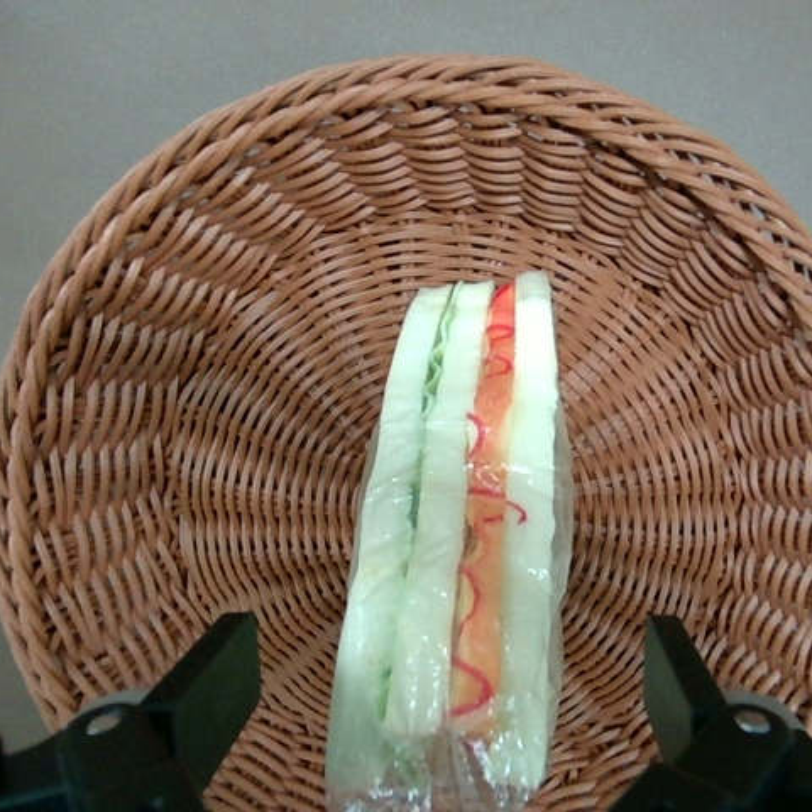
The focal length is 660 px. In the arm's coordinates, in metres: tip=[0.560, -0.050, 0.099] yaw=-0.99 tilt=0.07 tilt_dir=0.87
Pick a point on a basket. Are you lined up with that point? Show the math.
Basket: at (190, 389)
Spot straight below the gripper: (456, 624)
Offset right in the picture: about -0.108 m
Offset up in the picture: about 0.056 m
Picture right, in the arm's axes = (cos(yaw), sin(yaw)) = (cos(-0.99), sin(-0.99)) = (0.549, -0.836)
Picture up, in the arm's axes = (-sin(yaw), cos(yaw)) = (0.836, 0.549)
Move = offset right * picture right + offset up * picture up = -0.108 * (0.549, -0.836) + 0.056 * (0.836, 0.549) = (-0.012, 0.121) m
New position = tip + move = (0.560, -0.050) + (-0.012, 0.121) = (0.548, 0.071) m
Length of the move = sqrt((-0.012)^2 + 0.121^2) = 0.122 m
Lined up (within 0.02 m)? 0.122 >= 0.02, so no
